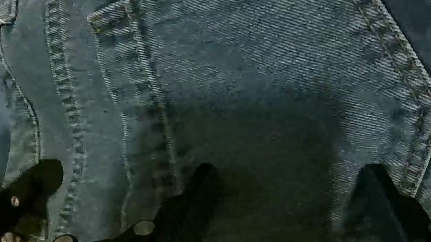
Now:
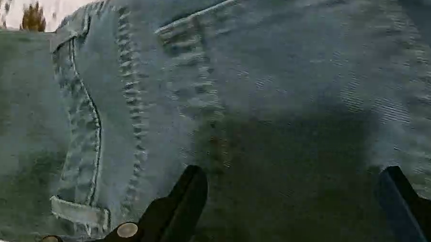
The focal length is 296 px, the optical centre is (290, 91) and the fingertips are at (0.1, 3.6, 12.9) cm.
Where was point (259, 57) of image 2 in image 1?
[212, 50]
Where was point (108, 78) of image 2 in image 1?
[40, 72]
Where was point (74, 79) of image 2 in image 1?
[4, 73]
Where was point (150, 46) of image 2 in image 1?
[82, 35]
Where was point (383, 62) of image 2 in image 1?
[358, 60]
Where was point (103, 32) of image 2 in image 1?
[32, 18]
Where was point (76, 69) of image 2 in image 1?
[5, 62]
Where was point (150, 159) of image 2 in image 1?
[90, 164]
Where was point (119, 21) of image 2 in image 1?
[48, 5]
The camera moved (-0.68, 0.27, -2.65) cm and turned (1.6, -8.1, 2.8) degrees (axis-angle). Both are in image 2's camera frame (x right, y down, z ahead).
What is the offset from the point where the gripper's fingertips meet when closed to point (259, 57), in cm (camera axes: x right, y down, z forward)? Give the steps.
Match in image 1: (212, 50)
Lens distortion: too large to triangulate
Depth: about 14.4 cm
Right of the camera = (x - centre x) * depth / focal length = (259 - 290) * 14.4 / 296 = -1.5 cm
Down from the camera = (y - centre y) * depth / focal length = (57 - 91) * 14.4 / 296 = -1.7 cm
From the fingertips = (right, down, depth) - fingertips = (-1.5, -1.7, 14.4) - (0.1, 3.6, 12.9) = (-1.6, -5.3, 1.5) cm
If I closed now, would that point be between the fingertips? no
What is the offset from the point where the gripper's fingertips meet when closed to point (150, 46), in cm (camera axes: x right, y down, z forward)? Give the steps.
Match in image 1: (82, 35)
Lens distortion: too large to triangulate
Depth: about 16.6 cm
Right of the camera: about -8.7 cm
Down from the camera: about -2.8 cm
From the fingertips = (right, down, depth) - fingertips = (-8.7, -2.8, 16.6) - (0.1, 3.6, 12.9) = (-8.8, -6.4, 3.7) cm
If I closed now, would that point be between the fingertips? no
